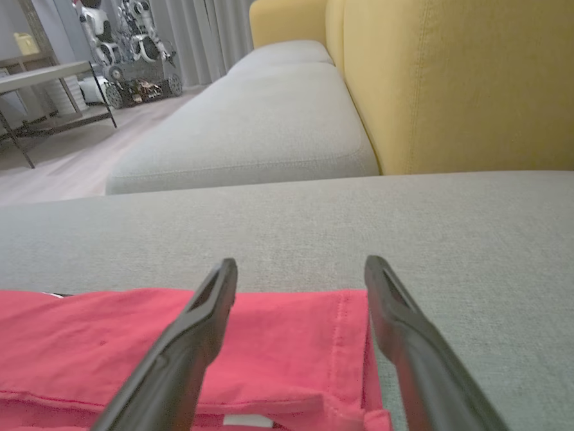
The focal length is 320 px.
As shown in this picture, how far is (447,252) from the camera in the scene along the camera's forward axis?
0.256 meters

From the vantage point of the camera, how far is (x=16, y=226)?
0.408m

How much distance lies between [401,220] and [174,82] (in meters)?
3.384

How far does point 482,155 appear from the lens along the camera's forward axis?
497 millimetres

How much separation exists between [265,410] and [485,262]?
0.200 meters

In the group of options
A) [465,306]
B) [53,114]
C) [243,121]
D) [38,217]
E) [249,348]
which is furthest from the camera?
[53,114]

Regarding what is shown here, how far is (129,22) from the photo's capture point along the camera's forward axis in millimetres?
3032

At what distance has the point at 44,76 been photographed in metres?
1.873

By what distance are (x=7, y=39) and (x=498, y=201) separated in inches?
149.50

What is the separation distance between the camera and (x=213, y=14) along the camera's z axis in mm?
3306

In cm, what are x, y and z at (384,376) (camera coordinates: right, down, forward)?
(5.6, 9.3, 17.3)

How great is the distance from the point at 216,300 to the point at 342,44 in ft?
5.357

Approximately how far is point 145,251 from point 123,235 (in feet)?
0.185

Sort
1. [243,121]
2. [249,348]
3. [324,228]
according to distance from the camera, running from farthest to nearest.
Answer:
[243,121] > [324,228] > [249,348]

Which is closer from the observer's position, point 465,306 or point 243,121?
point 465,306

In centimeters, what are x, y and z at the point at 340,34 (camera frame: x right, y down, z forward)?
(24.5, -81.7, 148.6)

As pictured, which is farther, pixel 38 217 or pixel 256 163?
pixel 256 163

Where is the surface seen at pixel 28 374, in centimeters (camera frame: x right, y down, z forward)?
(-15.9, 9.7, 18.6)

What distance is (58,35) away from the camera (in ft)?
10.677

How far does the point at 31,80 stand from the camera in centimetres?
181.7

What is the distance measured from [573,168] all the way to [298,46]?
6.512 feet

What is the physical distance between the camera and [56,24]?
326.6 centimetres

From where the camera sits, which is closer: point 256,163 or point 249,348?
point 249,348
